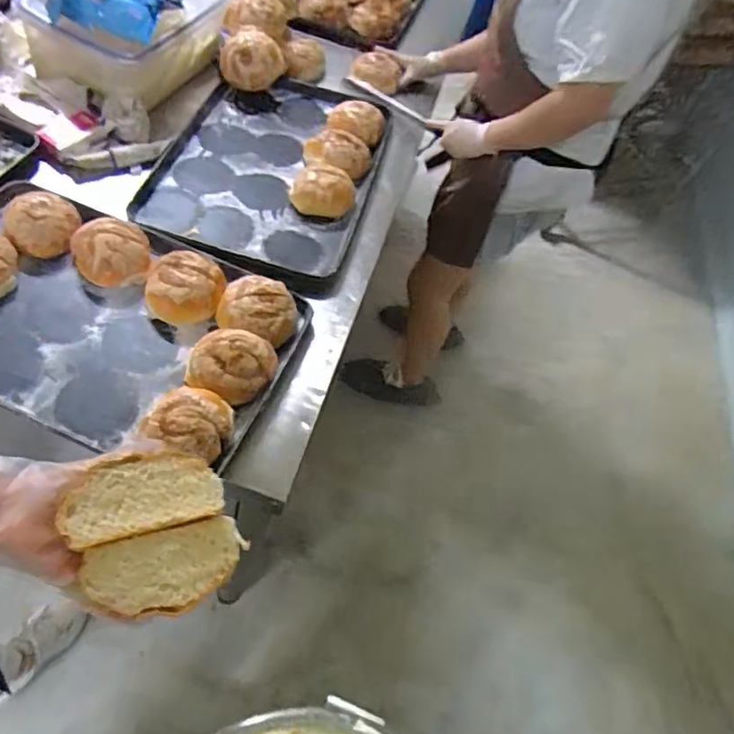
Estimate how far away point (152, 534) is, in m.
0.46
